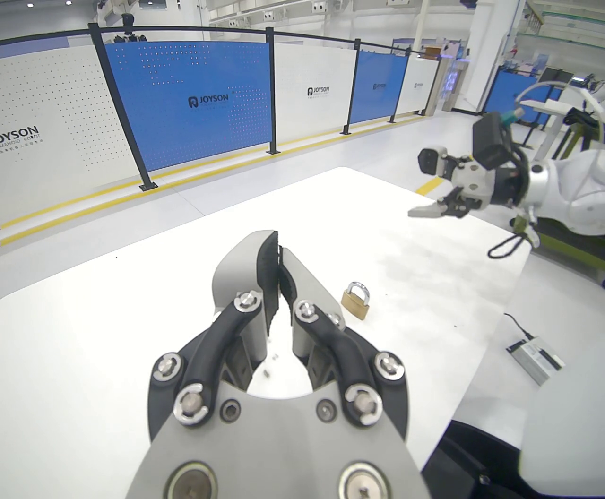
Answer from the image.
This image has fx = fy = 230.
Question: Who is nearer to the camera, pixel x=382, y=55 or pixel x=113, y=178?
Answer: Pixel x=113, y=178.

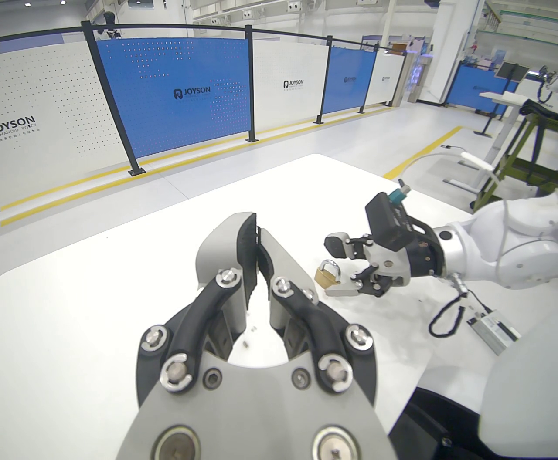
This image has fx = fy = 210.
Question: Who is nearer to the camera, pixel x=439, y=196 or pixel x=392, y=351?
Answer: Pixel x=392, y=351.

